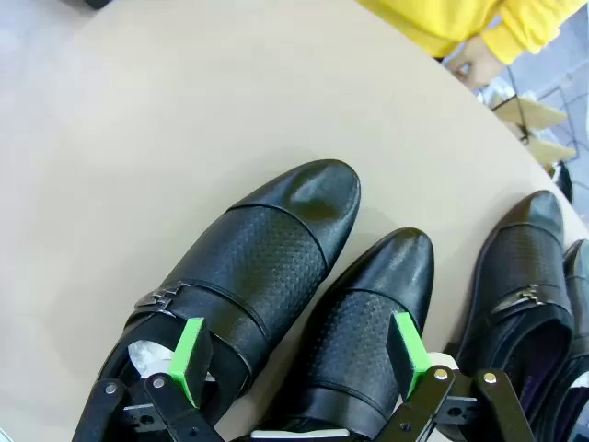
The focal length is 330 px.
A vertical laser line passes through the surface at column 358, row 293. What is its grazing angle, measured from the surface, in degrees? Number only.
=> 50
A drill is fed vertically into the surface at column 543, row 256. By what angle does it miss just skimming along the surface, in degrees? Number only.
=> 56
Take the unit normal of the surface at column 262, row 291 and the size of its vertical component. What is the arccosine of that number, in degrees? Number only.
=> 26
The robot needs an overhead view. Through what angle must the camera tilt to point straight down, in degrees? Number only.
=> 13
